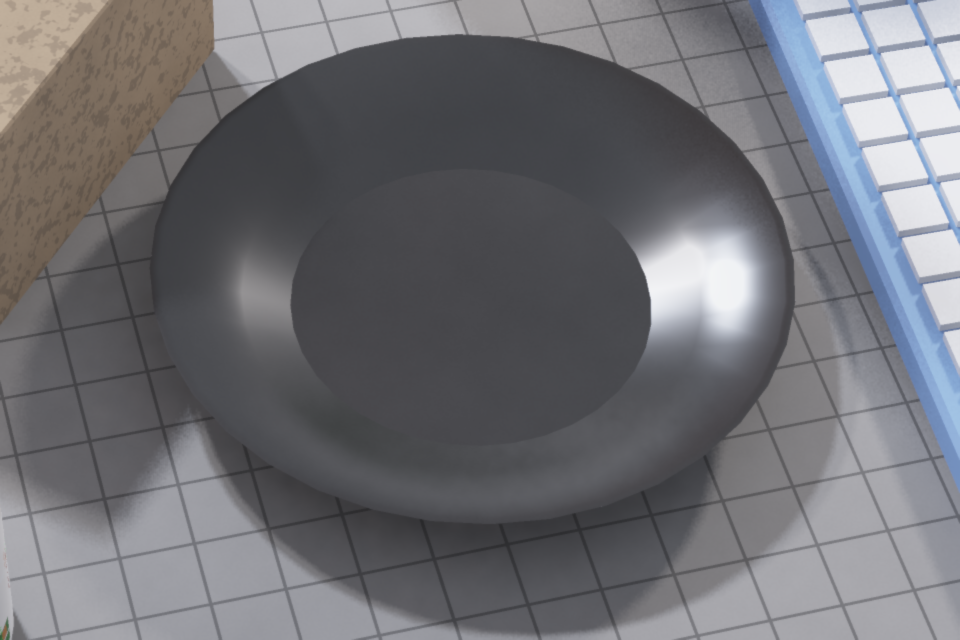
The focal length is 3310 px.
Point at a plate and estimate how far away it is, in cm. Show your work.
Pixel: (472, 279)
Endpoints: (150, 262), (794, 295)
Span in the image = √((794 − 150)² + (295 − 262)²) = 645 px
True span ≈ 19.1 cm
Distance = focal length × true span / span in the image = 3310 × 19.1 / 645 = 98.0 cm
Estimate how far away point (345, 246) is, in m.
1.009
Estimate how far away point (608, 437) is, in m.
0.958
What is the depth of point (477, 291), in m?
0.999
